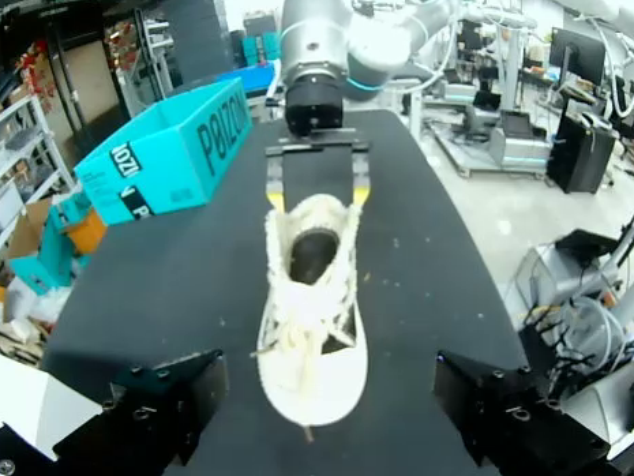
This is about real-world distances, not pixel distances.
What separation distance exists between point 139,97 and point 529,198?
4.389 m

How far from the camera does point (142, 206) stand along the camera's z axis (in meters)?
0.486

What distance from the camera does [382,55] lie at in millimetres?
386

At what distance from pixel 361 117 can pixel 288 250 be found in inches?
22.92

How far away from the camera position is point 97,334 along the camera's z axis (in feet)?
1.003

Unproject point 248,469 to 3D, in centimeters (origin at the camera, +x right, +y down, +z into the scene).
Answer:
(-6.2, 19.7, 18.3)

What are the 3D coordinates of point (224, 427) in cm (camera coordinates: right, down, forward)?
(-8.8, 17.3, 21.5)

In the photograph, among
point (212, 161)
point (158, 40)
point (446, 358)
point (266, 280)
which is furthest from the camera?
point (158, 40)

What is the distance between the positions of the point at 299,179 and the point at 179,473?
47.2 cm

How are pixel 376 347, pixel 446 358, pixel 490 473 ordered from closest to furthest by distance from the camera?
1. pixel 446 358
2. pixel 490 473
3. pixel 376 347

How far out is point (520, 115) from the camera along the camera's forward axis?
4.842 ft

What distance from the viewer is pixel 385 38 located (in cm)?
37.7

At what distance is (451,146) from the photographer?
1.938 m

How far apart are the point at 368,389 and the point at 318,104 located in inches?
11.55

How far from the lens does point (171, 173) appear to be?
44.7 centimetres

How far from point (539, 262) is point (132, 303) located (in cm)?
114.9

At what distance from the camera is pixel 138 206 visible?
48.6 centimetres

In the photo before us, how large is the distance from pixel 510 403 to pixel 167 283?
0.406 m

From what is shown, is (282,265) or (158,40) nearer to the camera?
(282,265)

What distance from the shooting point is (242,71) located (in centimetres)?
136.7

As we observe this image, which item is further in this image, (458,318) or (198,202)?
(198,202)

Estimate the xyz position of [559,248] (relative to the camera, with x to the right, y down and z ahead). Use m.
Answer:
(0.907, 0.024, 0.798)

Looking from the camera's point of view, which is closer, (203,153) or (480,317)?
(480,317)
